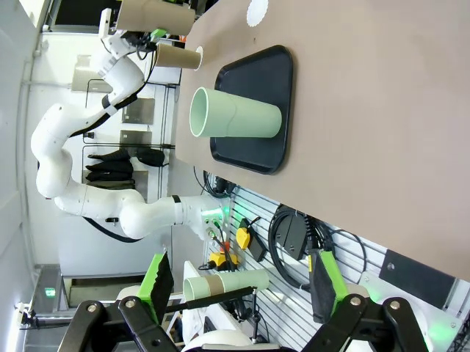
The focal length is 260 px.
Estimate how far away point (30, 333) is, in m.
2.143
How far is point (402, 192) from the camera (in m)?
0.286
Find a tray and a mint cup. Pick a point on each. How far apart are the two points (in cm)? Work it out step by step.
Tray: pixel (261, 76), depth ≈ 54.9 cm
Mint cup: pixel (219, 114), depth ≈ 42.0 cm
Gap in the image plane ≈ 14.8 cm
Depth gap = 54.9 - 42.0 = 12.9 cm
Straight-line distance = √(gap in the image plane² + depth gap²) = √(14.8² + 12.9²) = 19.6 cm
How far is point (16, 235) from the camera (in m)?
2.858
